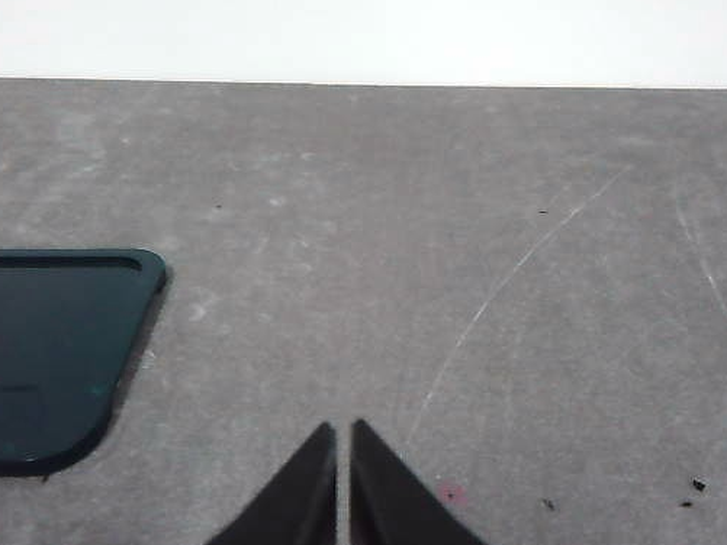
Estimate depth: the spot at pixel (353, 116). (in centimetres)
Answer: 60.9 centimetres
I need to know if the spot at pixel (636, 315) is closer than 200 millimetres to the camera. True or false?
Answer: false
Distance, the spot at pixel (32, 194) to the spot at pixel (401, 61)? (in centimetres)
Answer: 38.0 centimetres
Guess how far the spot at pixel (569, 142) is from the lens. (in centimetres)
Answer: 56.7 centimetres
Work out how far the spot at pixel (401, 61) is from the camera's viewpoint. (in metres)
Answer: 0.669 metres
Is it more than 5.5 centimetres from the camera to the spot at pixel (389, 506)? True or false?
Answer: true
